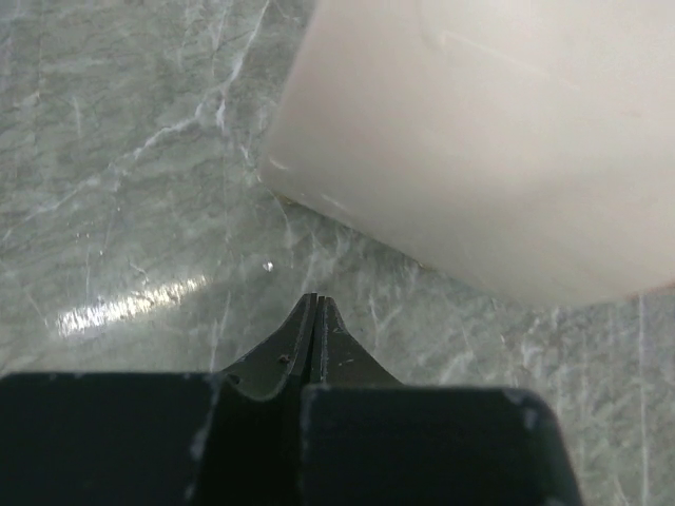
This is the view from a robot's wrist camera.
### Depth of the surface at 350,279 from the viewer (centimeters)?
32.6

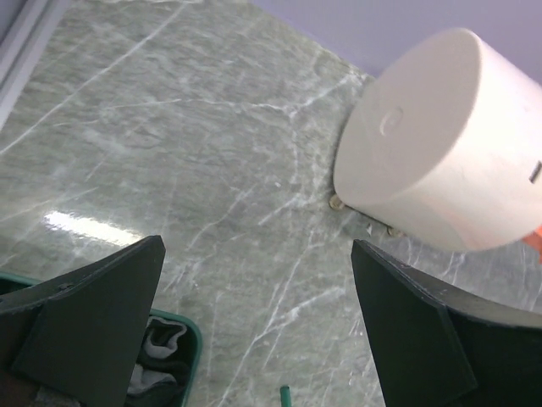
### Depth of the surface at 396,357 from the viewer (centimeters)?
9.7

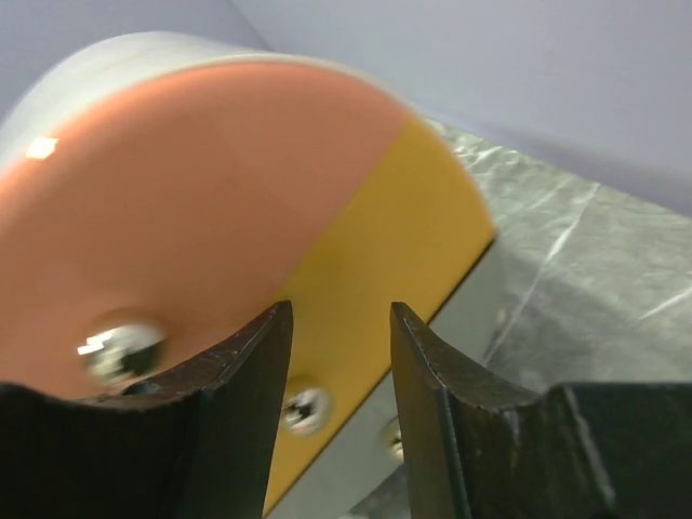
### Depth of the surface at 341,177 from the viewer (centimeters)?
13.4

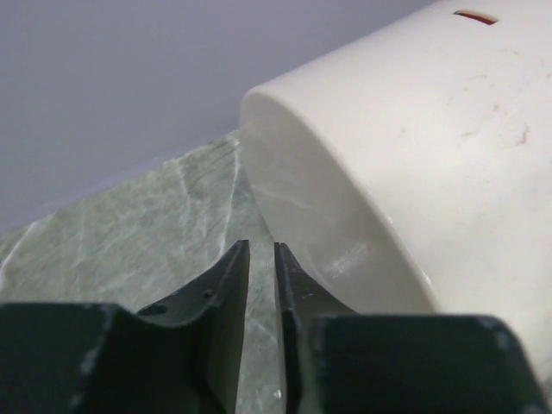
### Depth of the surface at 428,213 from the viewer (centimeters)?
11.9

